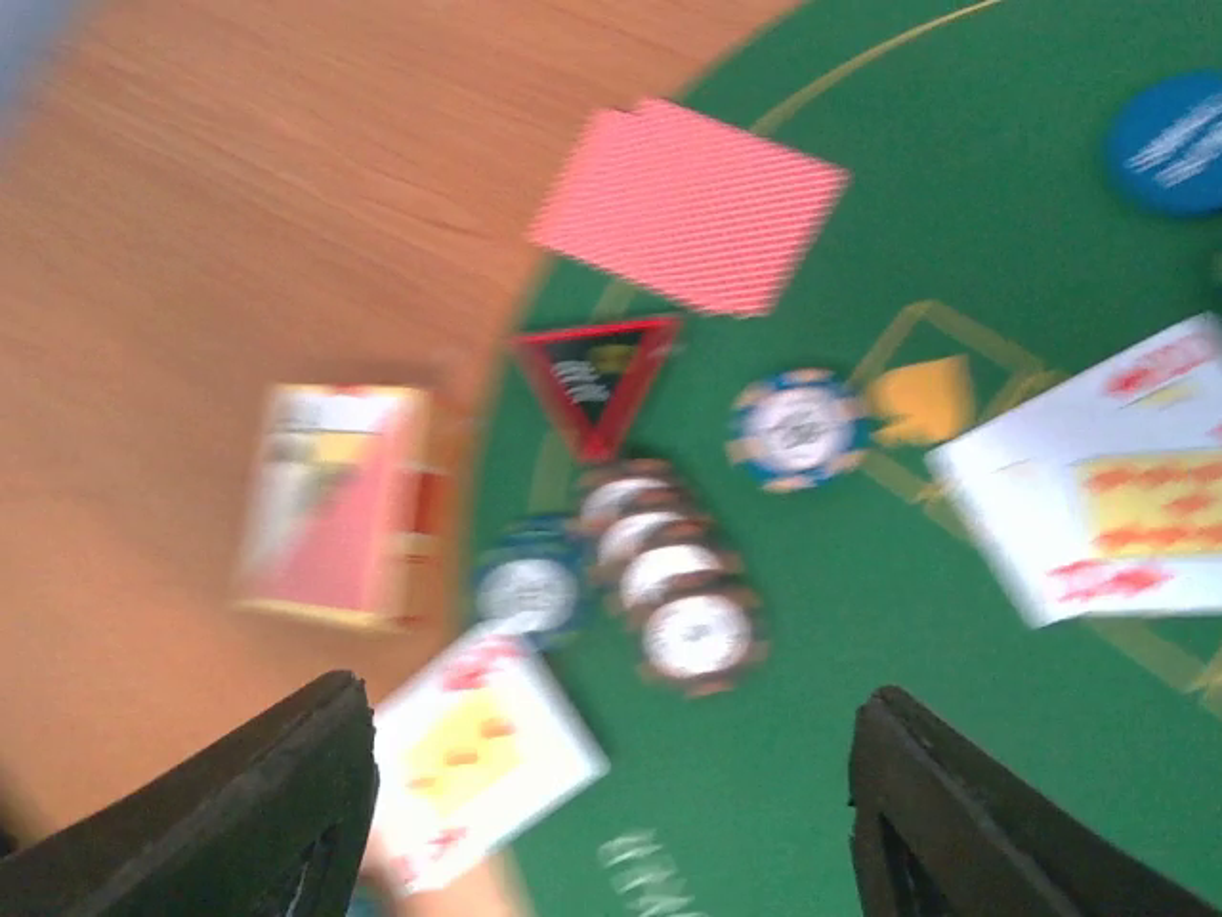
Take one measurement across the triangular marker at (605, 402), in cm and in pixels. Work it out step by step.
Real size: about 5.0 cm
Endpoints: (595, 324), (612, 457)
Size in the image = sqrt((612 - 595)^2 + (457 - 324)^2) = 134 px
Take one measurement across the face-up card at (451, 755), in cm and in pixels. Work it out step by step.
Real size: about 6.6 cm
Endpoints: (404, 687), (509, 837)
Size in the image = sqrt((509 - 404)^2 + (837 - 687)^2) = 183 px
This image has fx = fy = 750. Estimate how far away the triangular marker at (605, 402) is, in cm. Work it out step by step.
Depth = focal length * real size / size in the image = 750 * 5.0 / 134 = 28.0 cm
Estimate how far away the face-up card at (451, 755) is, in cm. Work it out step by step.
Depth = focal length * real size / size in the image = 750 * 6.6 / 183 = 27.0 cm
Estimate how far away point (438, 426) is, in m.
0.301
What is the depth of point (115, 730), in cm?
32.2
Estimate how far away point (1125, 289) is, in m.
0.238
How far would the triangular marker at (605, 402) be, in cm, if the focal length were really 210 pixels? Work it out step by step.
Depth = focal length * real size / size in the image = 210 * 5.0 / 134 = 7.8 cm
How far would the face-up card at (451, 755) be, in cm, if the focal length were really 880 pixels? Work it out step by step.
Depth = focal length * real size / size in the image = 880 * 6.6 / 183 = 31.7 cm
